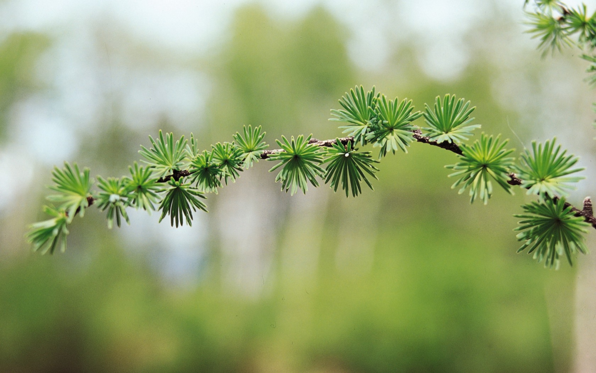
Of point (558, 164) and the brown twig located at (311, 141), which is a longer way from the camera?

the brown twig located at (311, 141)

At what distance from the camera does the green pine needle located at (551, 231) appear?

18.9 centimeters

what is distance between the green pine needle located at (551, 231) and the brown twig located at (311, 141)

10.6 centimeters

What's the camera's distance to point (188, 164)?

19.8 centimeters

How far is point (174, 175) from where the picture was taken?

19.7 centimeters

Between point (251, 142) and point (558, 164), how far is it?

12.5 centimeters

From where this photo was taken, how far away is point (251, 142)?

21.0 centimeters

